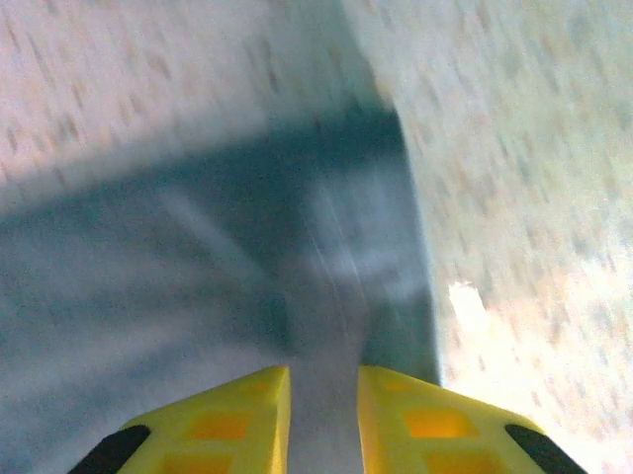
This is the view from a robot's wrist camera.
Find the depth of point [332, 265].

9.2 centimeters

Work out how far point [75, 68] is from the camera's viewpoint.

7.4 centimeters

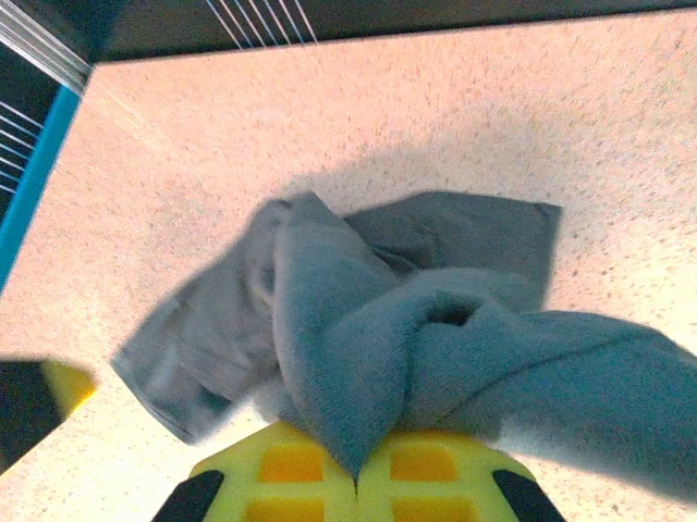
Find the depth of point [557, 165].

36.6 centimeters

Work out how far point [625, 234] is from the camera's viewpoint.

33.2 centimeters

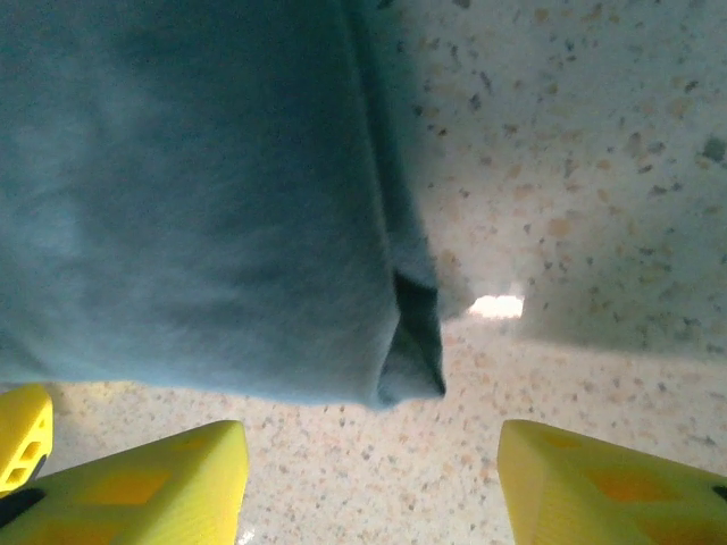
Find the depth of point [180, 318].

11.8 centimeters

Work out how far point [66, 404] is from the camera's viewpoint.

23.0 centimeters

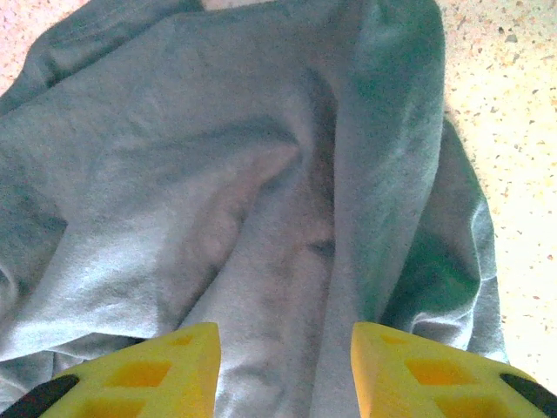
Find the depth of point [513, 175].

18.4 centimeters

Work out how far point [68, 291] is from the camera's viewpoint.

18.6 centimeters

